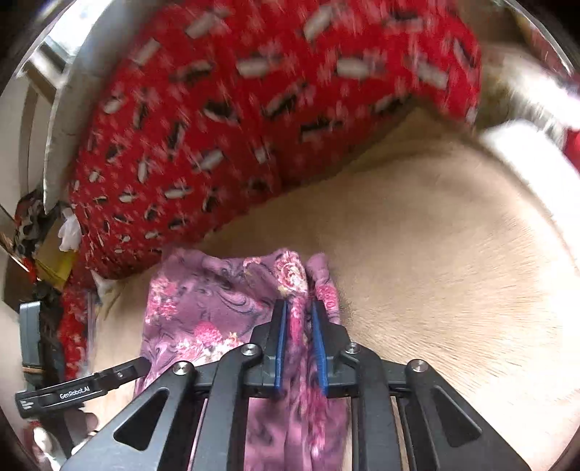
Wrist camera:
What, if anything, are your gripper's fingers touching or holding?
The fingertips appear to be at a bunched purple floral cloth, pinching or touching it.

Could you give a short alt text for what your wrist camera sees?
Black gripper at purple floral cloth on a beige surface

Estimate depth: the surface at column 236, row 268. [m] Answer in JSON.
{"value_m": 0.157}

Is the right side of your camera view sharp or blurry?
Blurry, with motion streaks

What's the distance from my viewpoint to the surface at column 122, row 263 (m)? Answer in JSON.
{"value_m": 0.470}

